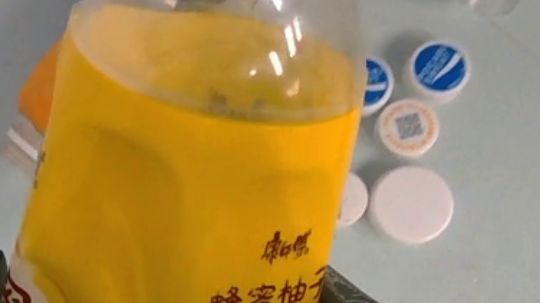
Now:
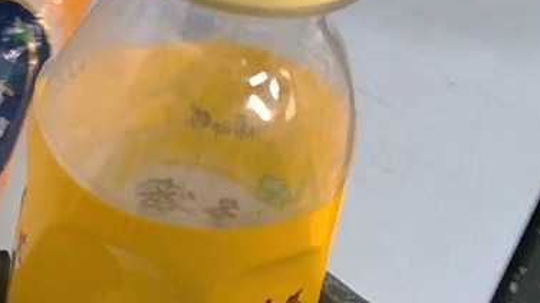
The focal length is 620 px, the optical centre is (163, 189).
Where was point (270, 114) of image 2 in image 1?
moved
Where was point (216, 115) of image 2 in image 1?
moved
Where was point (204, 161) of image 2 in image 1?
moved
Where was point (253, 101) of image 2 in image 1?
moved
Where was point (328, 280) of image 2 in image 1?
on the gripper
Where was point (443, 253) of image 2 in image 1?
out of view
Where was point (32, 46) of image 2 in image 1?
out of view
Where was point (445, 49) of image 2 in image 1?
out of view
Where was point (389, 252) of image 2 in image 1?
out of view
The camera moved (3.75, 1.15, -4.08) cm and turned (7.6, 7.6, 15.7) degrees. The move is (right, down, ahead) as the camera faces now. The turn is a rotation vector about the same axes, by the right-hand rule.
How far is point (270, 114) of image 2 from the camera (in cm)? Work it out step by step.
In image 1: it moved, so can't triangulate
Depth ≈ 9.1 cm
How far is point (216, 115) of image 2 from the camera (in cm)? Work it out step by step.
In image 1: it moved, so can't triangulate
Depth ≈ 9.0 cm
